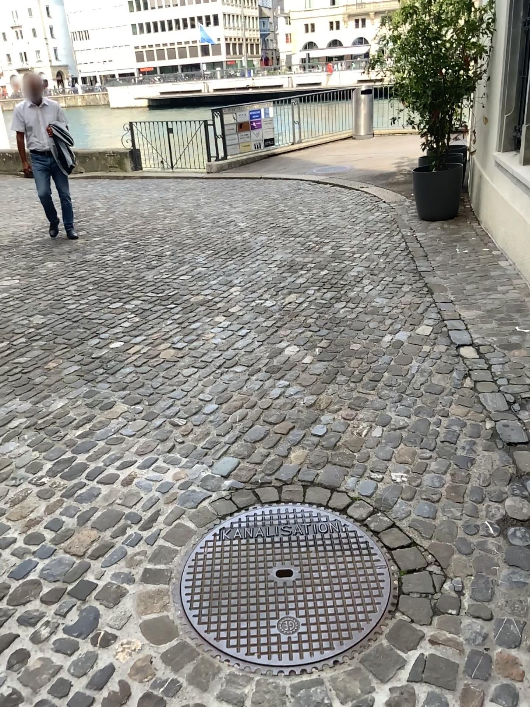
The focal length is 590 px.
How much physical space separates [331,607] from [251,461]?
33.4 inches

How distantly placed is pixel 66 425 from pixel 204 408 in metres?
0.69

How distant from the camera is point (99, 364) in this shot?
3572 millimetres

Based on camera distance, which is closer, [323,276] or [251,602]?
[251,602]

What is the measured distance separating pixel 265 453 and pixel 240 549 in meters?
0.60

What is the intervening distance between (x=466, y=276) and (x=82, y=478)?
3.46 meters

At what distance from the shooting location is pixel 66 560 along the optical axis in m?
2.05

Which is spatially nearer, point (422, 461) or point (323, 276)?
point (422, 461)

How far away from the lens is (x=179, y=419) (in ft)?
9.53

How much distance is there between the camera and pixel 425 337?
369cm

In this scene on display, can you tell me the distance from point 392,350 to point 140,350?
156 cm

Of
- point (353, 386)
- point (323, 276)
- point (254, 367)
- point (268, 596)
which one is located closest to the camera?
point (268, 596)

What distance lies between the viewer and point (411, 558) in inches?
77.8

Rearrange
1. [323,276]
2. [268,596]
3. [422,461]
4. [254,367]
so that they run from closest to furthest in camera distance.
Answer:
[268,596], [422,461], [254,367], [323,276]

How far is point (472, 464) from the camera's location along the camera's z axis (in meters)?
2.44

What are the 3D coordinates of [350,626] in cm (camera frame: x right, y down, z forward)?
(26, 83, 174)

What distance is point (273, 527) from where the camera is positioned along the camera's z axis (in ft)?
7.09

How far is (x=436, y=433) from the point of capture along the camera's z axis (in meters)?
2.67

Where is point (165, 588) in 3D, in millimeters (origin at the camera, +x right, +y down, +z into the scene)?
(-321, 793, 1918)

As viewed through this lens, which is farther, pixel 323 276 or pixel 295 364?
pixel 323 276

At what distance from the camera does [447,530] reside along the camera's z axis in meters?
2.09

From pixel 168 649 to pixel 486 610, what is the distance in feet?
3.11

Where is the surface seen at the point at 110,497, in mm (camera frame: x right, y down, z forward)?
(-620, 612, 2371)
